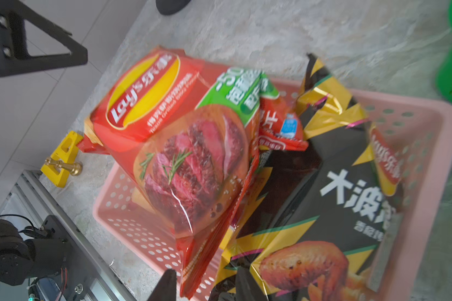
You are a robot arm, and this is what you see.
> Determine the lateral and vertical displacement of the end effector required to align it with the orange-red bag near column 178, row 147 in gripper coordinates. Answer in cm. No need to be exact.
2 cm left, 5 cm up
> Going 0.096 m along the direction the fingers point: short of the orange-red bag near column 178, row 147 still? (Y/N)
N
